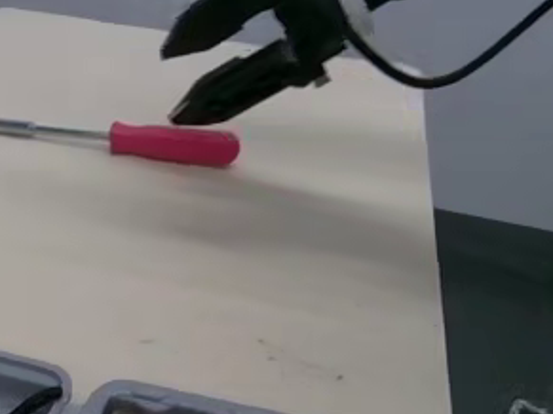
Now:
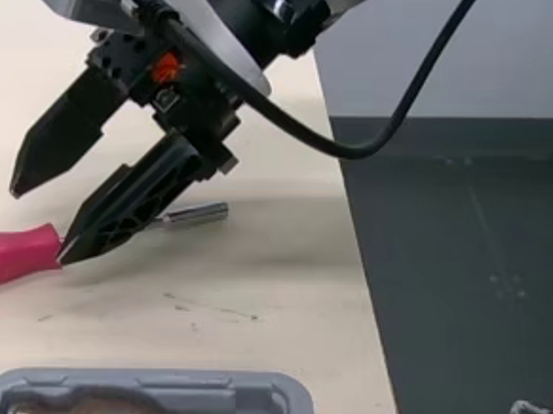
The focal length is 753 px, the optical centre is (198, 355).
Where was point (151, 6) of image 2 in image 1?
moved
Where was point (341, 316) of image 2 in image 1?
[419, 393]
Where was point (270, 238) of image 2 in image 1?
[363, 309]
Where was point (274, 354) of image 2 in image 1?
out of view
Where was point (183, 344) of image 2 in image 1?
[270, 389]
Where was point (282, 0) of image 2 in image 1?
moved
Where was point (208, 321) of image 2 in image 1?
[296, 373]
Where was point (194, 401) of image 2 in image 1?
out of view
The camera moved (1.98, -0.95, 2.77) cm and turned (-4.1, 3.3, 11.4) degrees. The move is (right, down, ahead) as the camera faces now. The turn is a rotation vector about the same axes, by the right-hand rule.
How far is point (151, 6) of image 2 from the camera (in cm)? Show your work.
Same point in image 1: it moved, so can't triangulate
Depth by eye ≈ 25.9 cm
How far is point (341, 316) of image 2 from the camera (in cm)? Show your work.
Same point in image 1: (419, 393)
Lens distortion: small
Without the rotation = (419, 393) rotated by (4.1, -3.3, -11.4) degrees = (371, 300)
Disparity in x = 371 − 341 = 30 px
Pixels from centre = 371 − 198 = 173 px
Depth = (focal length × move right − pixels from centre × move ahead) / disparity = (753 × 1.98 − 173 × 2.77) / 30 = (1490.94 − 479.21) / 30 = 1011.73 / 30 = 33.7 cm
